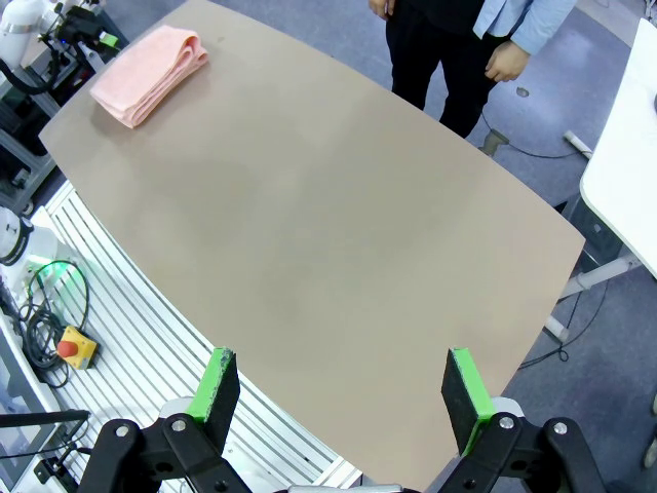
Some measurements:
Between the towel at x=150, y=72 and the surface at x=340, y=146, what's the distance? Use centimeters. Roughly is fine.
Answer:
Around 47 centimeters, point to point.
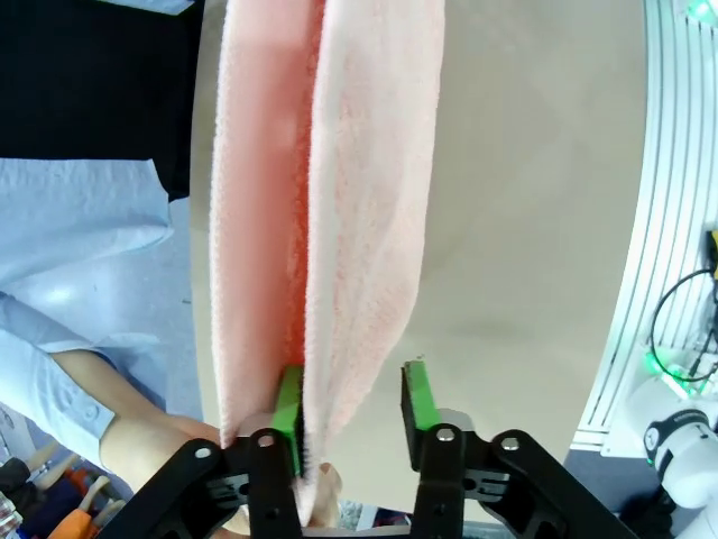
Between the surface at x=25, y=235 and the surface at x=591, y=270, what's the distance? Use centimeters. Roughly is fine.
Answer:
Around 65 centimeters, point to point.
